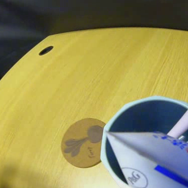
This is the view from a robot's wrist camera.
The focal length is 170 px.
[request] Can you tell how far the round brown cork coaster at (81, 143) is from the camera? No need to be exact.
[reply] 22 cm.
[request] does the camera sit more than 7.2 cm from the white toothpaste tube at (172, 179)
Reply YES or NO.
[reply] NO.
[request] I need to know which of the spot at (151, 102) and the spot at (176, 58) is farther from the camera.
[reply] The spot at (176, 58).
